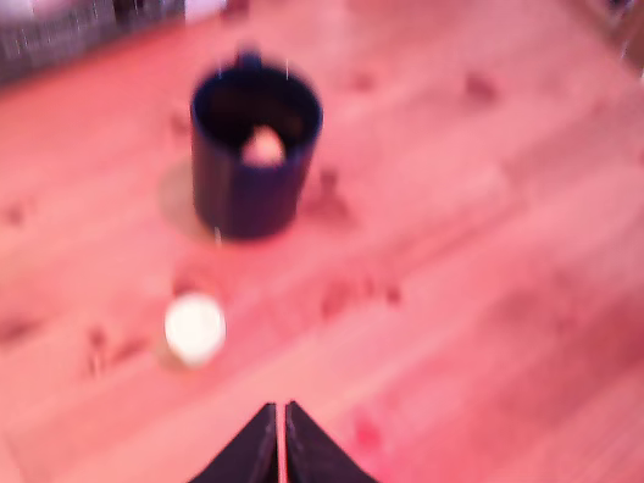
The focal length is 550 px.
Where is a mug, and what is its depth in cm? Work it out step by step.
Location: (244, 200)
Endpoints: (219, 235), (271, 64)
Apparent span = √((271 − 219)² + (235 − 64)²) = 179 px
Physical span ≈ 12.0 cm
Depth = focal length × physical span ÷ apparent span = 550 × 12.0 ÷ 179 = 36.9 cm
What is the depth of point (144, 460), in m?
0.344
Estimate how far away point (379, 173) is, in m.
0.450
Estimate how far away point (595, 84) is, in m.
0.513
